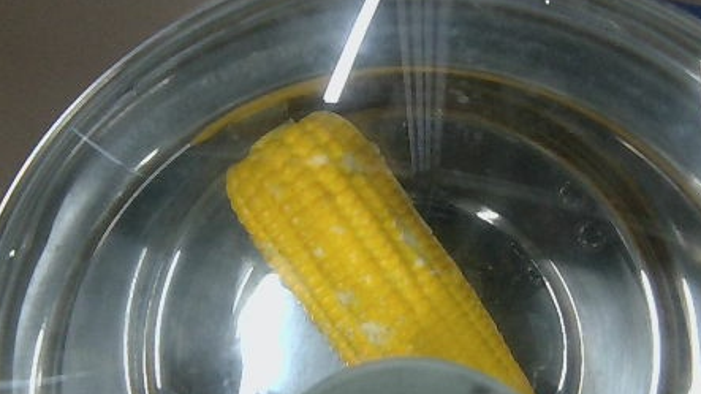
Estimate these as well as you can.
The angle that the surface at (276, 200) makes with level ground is 11°.
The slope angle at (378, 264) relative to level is 14°.
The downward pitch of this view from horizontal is 84°.
